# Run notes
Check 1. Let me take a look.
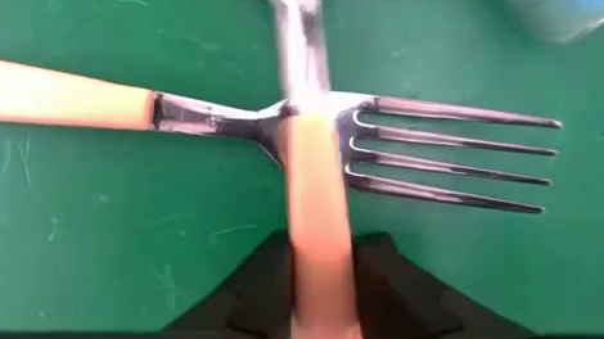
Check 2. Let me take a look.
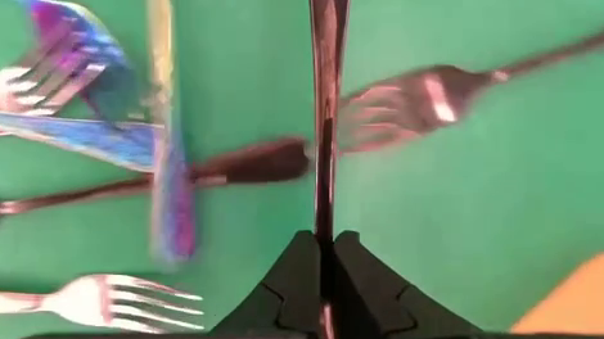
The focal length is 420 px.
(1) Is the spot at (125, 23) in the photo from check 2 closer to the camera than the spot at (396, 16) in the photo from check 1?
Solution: No
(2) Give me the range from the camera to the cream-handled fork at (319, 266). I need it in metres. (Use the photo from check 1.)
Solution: 0.090
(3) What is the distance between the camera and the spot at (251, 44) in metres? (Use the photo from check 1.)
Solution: 0.093
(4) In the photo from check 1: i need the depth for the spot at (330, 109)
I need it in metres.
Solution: 0.093
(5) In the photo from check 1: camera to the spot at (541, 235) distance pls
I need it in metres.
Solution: 0.097
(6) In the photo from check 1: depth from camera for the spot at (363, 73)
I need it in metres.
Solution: 0.093
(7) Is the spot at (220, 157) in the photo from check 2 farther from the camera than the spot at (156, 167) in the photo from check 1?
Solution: Yes
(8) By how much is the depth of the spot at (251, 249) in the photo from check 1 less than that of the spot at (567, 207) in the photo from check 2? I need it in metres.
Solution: 0.087
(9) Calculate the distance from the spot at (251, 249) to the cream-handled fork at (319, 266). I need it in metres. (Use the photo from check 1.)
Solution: 0.017
